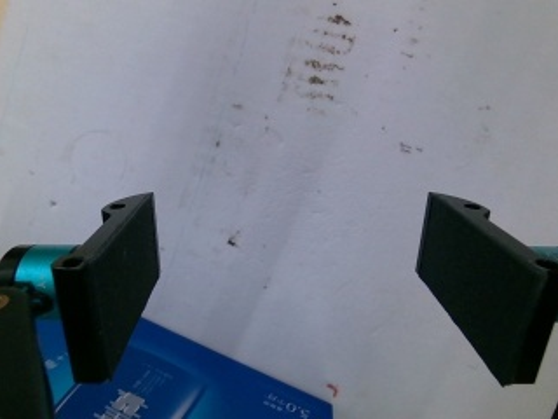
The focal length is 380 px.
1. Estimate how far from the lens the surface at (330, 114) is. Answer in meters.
It's roughly 0.279 m from the lens.
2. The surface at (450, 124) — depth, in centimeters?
About 27.3 cm.
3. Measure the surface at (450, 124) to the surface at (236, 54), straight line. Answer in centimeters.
They're about 16.3 cm apart.
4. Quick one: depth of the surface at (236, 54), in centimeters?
28.3 cm.
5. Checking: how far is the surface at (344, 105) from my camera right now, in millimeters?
Close to 278 mm.
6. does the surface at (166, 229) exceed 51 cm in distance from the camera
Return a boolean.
false
